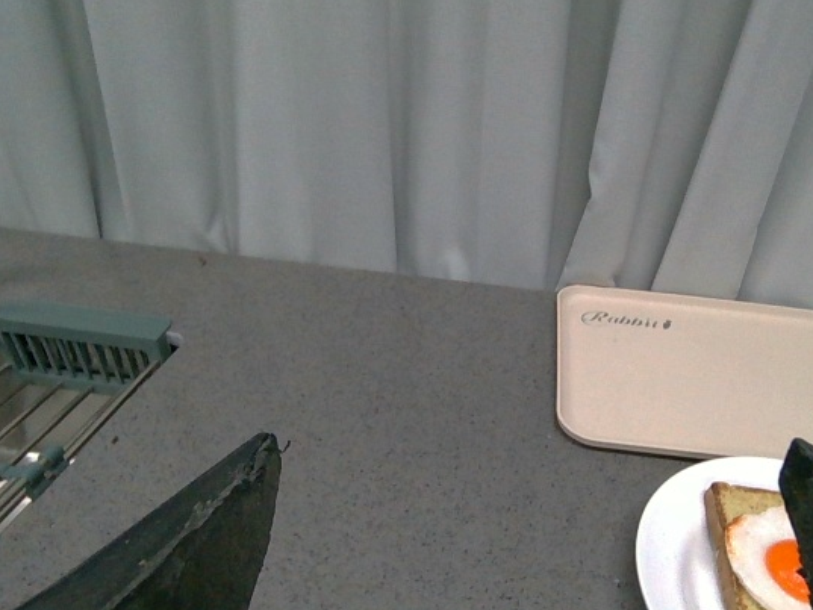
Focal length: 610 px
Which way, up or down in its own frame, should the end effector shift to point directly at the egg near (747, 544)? down
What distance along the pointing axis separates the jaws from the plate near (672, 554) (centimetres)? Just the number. 18.8
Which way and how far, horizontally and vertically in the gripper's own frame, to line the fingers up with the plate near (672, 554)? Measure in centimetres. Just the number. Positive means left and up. (-12.1, -24.3)
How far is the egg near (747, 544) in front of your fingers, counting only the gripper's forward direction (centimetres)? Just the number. 18.7
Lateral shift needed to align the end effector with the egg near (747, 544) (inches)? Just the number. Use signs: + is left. -6.5
